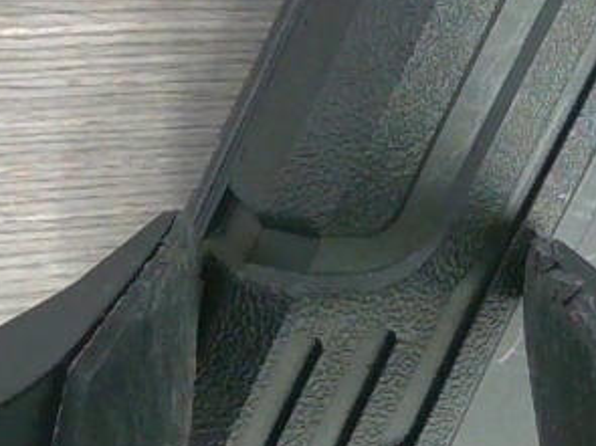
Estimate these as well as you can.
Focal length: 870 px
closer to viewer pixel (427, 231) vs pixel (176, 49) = pixel (427, 231)
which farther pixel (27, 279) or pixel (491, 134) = pixel (27, 279)
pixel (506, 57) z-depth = 13.3 centimeters
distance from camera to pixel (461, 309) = 14.4 centimeters
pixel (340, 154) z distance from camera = 13.3 centimeters
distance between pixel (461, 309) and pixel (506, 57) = 4.2 centimeters
